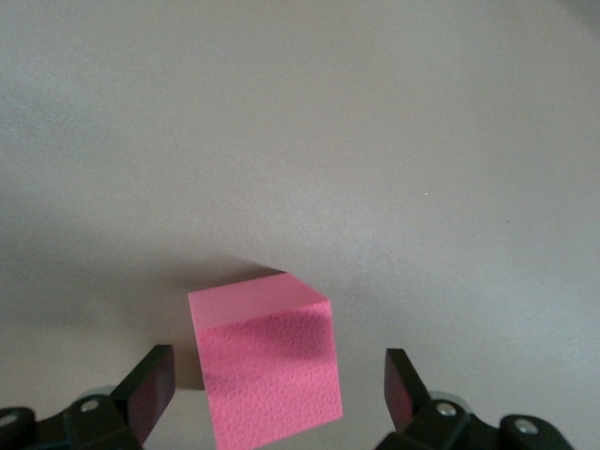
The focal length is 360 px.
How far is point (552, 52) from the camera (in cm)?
26.8
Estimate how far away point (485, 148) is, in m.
0.255
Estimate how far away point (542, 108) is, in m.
0.270
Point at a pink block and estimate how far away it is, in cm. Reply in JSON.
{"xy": [267, 358], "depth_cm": 15.3}
